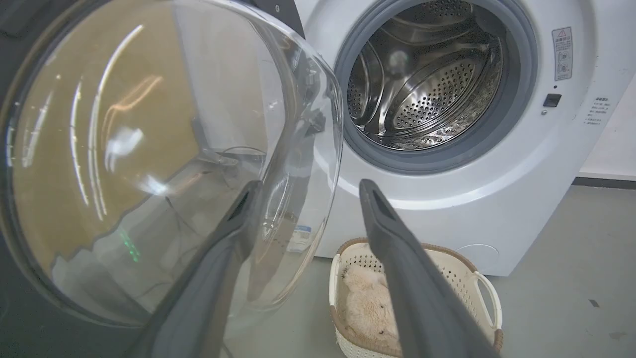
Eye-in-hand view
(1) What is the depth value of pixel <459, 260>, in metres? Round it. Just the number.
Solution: 0.54
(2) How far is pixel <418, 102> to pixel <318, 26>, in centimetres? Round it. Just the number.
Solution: 52
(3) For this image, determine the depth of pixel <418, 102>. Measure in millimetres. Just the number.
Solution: 802
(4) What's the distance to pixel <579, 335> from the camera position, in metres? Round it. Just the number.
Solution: 0.52
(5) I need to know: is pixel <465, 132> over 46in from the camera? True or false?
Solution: False.
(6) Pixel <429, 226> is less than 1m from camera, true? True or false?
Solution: True.
